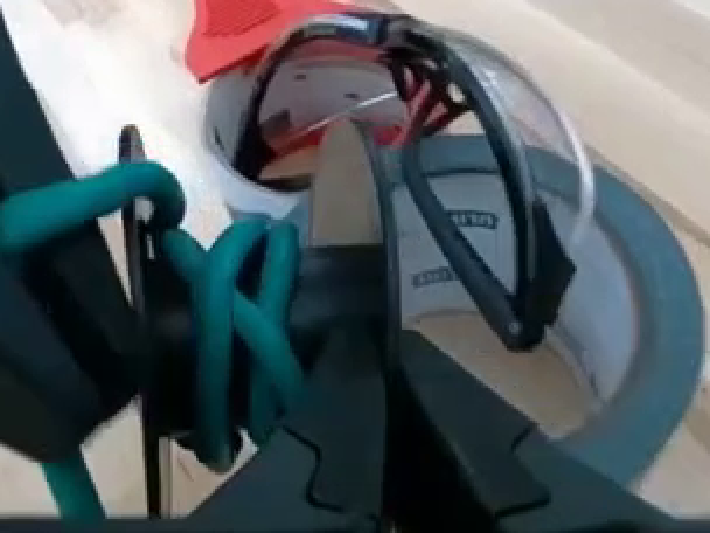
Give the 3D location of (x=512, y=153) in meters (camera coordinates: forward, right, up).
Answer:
(0.159, 0.032, 0.024)

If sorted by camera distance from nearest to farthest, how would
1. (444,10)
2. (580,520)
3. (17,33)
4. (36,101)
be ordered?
(580,520)
(36,101)
(444,10)
(17,33)

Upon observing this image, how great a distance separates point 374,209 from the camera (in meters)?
0.114

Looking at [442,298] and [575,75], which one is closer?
[442,298]

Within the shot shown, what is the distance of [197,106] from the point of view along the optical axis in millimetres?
333

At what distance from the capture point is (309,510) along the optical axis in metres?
0.060

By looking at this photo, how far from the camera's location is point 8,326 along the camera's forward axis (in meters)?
0.071

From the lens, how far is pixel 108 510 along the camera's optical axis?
237 millimetres

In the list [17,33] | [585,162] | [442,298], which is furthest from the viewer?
[17,33]

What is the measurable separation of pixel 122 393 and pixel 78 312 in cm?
1.0

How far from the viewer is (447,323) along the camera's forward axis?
0.848 feet

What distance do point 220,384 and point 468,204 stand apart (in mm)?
116

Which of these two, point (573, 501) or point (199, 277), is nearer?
point (573, 501)

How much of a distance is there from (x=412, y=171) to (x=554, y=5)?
0.608ft

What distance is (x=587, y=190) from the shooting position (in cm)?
18.2

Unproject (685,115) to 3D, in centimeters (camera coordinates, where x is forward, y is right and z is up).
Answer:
(29.8, 12.7, 5.8)

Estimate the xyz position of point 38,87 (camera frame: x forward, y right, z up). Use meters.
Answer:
(0.354, -0.154, 0.087)

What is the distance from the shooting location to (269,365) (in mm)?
101

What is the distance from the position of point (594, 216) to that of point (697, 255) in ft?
0.324

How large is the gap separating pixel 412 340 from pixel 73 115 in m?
0.288

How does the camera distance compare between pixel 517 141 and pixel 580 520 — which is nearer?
pixel 580 520

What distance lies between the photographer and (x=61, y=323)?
78 millimetres
